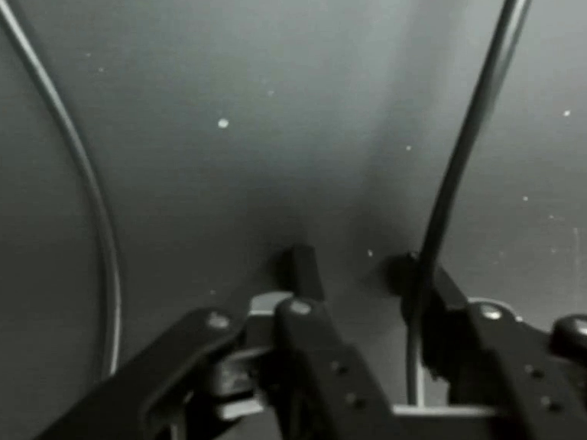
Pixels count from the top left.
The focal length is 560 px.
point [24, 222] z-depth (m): 0.160
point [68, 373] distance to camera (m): 0.173
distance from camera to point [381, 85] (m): 0.161
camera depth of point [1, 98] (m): 0.151
